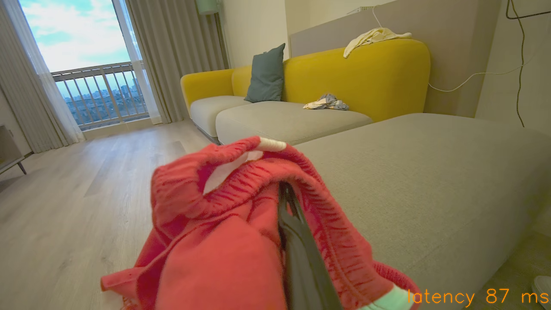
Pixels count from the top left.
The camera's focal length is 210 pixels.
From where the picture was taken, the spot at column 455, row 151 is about 1.7 ft away.
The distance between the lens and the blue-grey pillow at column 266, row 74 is 5.8 ft.
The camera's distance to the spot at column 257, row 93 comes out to 6.1 ft.
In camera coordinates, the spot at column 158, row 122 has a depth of 11.0 ft.
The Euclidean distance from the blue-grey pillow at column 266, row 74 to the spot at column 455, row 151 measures 4.9 ft.
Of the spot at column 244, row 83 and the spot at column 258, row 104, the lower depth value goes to the spot at column 258, row 104.
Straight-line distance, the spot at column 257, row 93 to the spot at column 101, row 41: 8.6 ft.
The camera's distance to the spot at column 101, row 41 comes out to 9.2 ft.
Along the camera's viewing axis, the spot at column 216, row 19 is 10.7 ft out.
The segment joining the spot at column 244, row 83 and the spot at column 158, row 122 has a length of 6.0 ft.
